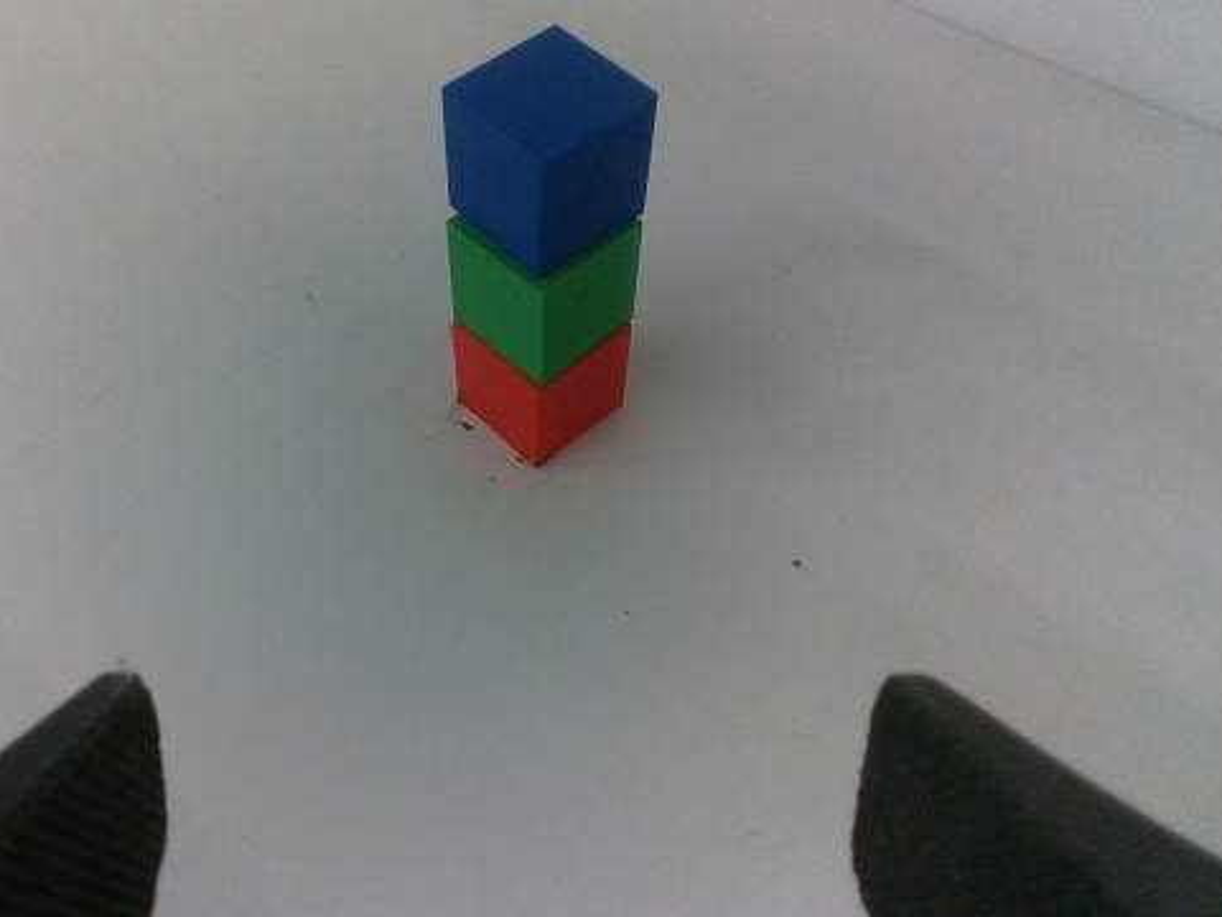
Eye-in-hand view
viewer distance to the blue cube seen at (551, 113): 35.5cm
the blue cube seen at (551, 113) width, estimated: 7.5cm
